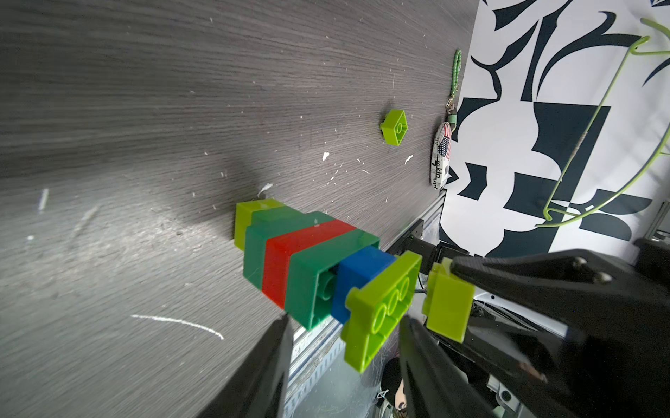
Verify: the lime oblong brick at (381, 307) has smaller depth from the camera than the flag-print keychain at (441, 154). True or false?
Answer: true
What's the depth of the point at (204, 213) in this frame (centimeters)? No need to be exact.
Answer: Roughly 16 cm from the viewpoint.
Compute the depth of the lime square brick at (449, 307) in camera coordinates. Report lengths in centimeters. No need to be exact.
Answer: About 13 cm from the camera.
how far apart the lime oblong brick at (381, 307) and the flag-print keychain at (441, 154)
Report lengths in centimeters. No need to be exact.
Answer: Best guess: 47 cm.
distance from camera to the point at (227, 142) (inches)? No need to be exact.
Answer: Depth: 6 in.
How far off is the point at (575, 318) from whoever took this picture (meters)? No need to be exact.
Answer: The point at (575, 318) sits about 0.10 m away.
